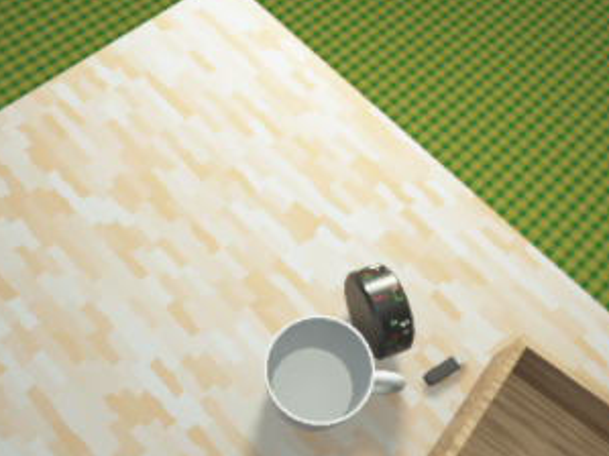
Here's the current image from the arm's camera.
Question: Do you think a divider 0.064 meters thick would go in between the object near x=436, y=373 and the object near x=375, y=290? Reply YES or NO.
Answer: NO

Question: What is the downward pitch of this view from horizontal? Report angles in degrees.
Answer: 63

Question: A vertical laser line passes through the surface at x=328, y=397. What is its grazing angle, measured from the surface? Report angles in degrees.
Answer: 90

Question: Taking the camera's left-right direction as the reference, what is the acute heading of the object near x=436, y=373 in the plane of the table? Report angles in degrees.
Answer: 32

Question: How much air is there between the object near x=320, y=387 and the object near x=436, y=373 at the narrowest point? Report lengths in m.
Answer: 0.042

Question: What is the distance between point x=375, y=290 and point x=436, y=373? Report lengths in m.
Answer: 0.115

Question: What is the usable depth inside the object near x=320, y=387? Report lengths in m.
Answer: 0.080

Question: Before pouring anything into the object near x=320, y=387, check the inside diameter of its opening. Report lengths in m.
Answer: 0.085

